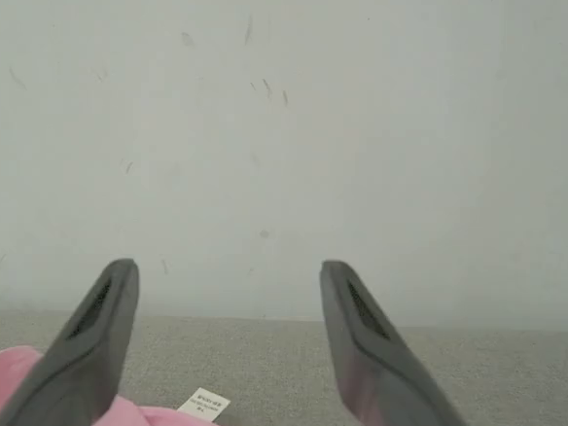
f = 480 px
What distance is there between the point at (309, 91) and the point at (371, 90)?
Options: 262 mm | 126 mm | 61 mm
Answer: 61 mm
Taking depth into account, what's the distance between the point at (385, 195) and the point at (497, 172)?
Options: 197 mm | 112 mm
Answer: 112 mm
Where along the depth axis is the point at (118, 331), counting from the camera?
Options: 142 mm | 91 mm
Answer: 91 mm
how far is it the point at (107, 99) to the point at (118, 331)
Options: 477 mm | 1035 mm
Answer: 477 mm
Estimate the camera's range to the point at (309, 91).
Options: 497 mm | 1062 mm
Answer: 497 mm
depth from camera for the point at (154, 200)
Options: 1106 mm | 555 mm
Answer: 555 mm
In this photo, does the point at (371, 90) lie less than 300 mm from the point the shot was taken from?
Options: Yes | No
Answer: No
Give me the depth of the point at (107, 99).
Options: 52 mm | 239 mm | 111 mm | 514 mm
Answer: 514 mm
